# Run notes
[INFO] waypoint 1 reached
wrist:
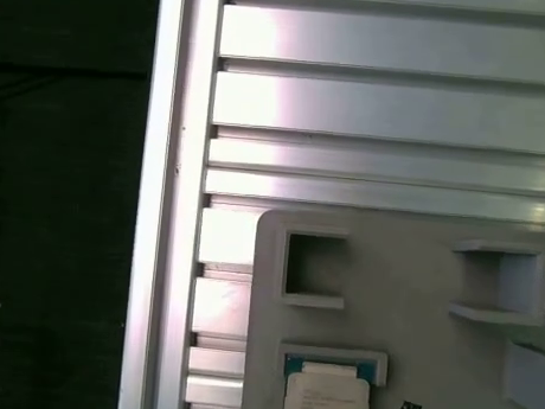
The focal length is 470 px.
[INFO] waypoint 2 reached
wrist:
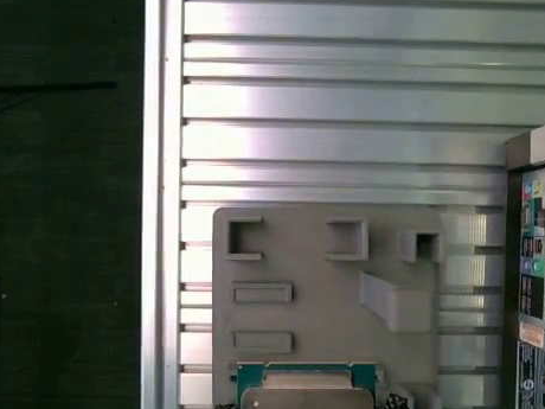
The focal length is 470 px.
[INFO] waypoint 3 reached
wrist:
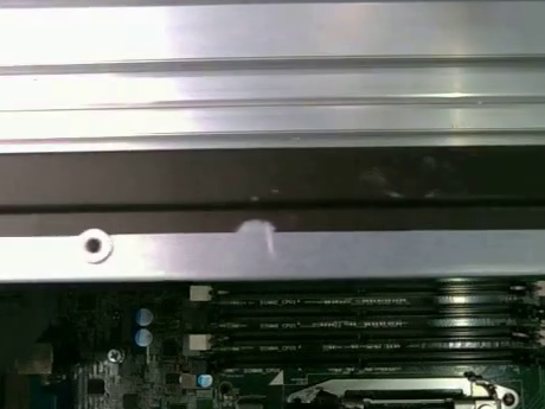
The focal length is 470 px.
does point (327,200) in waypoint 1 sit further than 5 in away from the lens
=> Yes
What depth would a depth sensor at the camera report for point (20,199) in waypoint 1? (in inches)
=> Roughly 45.1 in from the viewpoint.
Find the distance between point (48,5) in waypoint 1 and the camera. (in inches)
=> Its depth is about 46.8 in.
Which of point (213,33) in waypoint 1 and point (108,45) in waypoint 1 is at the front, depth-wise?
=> It's point (213,33) in waypoint 1.
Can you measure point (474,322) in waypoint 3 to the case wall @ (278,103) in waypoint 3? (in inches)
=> That's roughly 5.6 in.
